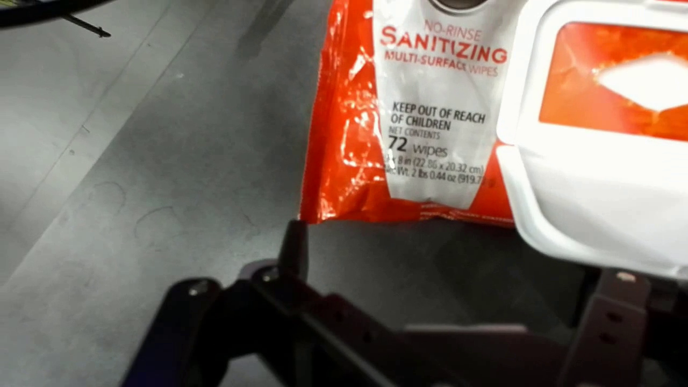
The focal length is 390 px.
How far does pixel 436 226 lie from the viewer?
8.46 inches

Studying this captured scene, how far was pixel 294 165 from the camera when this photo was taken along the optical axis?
22.2cm

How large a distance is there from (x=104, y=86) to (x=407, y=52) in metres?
1.186

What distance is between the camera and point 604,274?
11.8 cm

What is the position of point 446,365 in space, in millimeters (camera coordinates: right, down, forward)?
(20, 34, 77)

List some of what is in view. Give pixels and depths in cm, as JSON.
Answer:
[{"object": "orange-red wet wipes packet", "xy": [349, 162], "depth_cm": 18.0}, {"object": "white wipe", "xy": [647, 80], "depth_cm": 15.9}]

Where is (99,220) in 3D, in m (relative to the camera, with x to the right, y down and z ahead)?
(-0.148, 0.016, 0.238)

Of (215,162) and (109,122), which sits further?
(109,122)

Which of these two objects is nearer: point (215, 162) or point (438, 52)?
point (438, 52)

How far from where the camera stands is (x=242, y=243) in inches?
9.00

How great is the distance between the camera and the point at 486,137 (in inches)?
6.66

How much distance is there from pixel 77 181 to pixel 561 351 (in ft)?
4.320

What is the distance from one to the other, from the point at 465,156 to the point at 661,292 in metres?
0.082

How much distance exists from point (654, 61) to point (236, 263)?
22.1 centimetres

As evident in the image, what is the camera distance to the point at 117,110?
43.14 inches

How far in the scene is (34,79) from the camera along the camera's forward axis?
111.4 centimetres

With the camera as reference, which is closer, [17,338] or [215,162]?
[215,162]

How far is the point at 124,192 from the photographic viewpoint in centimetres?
23.5
